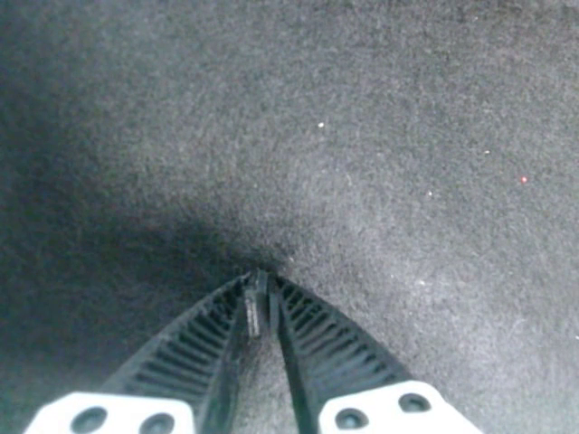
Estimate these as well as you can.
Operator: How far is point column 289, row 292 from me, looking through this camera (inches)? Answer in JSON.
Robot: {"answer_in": 4.7}
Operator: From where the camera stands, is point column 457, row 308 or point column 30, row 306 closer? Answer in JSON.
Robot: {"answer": "point column 30, row 306"}
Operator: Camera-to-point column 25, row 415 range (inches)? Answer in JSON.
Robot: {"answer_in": 4.5}
